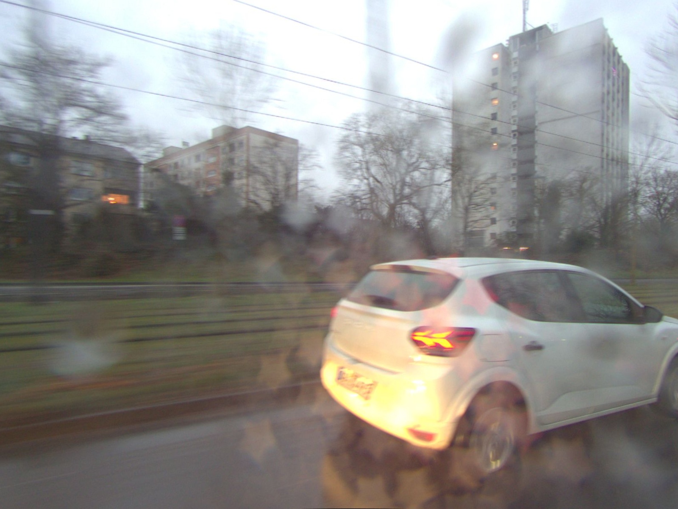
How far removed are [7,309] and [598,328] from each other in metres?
12.9

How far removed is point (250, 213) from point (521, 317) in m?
28.0

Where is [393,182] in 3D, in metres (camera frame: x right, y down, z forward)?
(0.81, -1.03, 6.20)

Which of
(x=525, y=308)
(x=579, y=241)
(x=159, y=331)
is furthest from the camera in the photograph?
(x=579, y=241)

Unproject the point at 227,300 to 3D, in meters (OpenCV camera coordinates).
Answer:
(-3.40, 1.36, 12.89)

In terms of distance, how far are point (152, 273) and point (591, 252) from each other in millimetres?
43003

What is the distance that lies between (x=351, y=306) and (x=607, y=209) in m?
56.8

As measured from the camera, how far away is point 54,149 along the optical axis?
24459 mm

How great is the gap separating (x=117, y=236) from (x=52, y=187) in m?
4.12

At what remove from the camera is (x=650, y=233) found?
5410cm

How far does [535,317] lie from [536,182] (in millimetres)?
40323

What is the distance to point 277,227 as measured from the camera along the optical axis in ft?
101

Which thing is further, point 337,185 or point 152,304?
point 337,185

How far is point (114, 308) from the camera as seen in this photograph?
10601mm

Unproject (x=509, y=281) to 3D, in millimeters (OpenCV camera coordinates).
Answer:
(1278, 192, 3078)

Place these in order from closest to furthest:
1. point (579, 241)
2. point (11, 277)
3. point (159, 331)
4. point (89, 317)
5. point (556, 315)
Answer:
point (556, 315), point (159, 331), point (89, 317), point (11, 277), point (579, 241)

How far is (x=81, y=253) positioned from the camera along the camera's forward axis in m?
23.6

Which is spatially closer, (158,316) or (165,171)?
(158,316)

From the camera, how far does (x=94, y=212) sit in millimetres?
25476

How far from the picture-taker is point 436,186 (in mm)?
34775

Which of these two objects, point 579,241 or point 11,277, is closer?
point 11,277

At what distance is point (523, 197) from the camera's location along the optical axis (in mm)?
44391

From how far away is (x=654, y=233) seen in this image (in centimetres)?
5323
